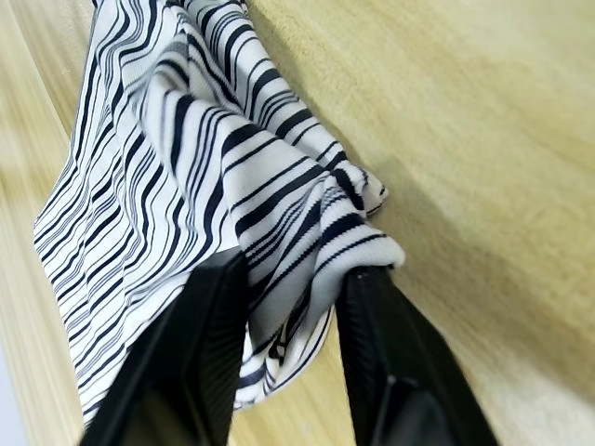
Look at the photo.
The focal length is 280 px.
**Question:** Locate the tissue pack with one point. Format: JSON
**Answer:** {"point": null}

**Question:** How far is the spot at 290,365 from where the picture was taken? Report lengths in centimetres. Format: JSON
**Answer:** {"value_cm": 10.1}

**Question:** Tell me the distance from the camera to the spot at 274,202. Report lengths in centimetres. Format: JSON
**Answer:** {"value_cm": 9.3}

